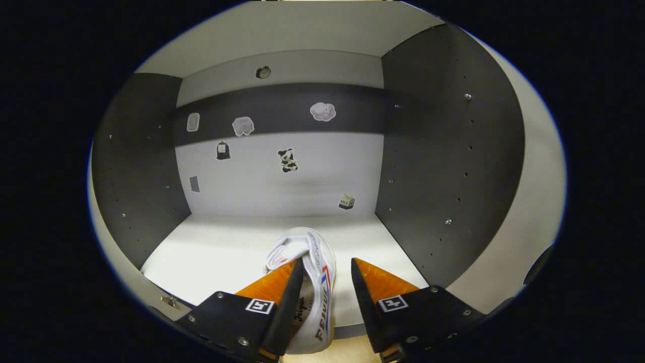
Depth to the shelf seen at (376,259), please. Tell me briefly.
The range from the camera to the shelf seen at (376,259) is 23.0 centimetres.
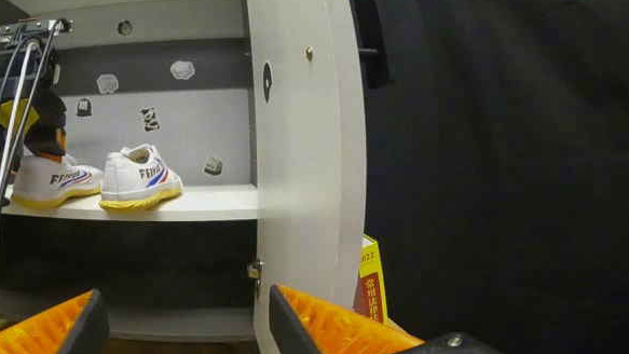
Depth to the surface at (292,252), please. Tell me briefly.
The range from the camera to the surface at (292,252) is 26.2 centimetres.
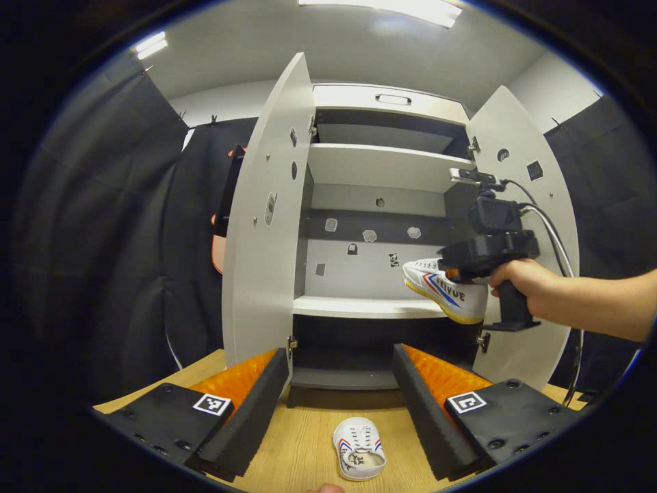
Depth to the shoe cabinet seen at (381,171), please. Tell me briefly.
The range from the camera to the shoe cabinet seen at (381,171) is 59.4 centimetres.
